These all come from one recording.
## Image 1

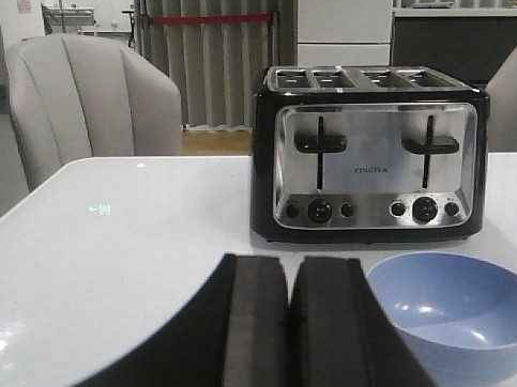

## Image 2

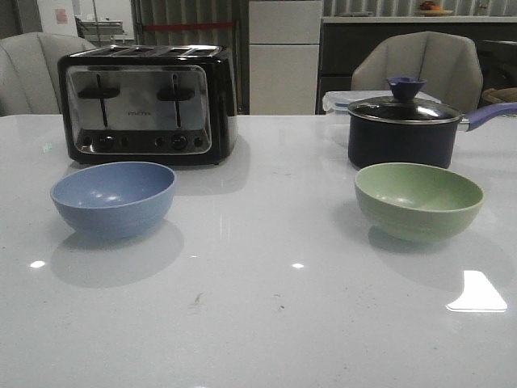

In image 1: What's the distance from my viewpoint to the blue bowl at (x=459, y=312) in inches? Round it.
17
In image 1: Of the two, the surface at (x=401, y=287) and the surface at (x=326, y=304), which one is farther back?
surface at (x=401, y=287)
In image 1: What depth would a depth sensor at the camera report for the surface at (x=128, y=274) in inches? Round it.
22
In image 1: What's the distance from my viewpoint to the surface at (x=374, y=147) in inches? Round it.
22
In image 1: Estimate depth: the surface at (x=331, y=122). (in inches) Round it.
21
